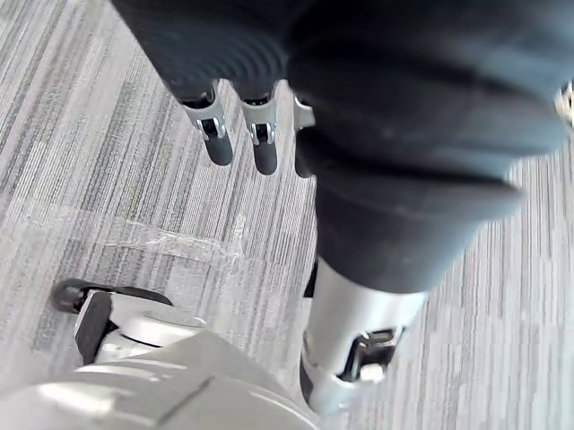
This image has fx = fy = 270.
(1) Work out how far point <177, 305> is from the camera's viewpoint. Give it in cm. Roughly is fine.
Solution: 55 centimetres from the camera.
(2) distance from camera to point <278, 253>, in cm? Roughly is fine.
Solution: Close to 66 centimetres.
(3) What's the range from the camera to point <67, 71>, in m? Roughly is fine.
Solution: Its depth is about 0.53 metres.
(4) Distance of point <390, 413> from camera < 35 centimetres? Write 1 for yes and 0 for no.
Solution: 0
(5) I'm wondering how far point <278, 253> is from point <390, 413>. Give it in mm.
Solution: 543 millimetres or so.
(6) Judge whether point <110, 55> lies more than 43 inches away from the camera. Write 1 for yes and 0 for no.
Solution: 0
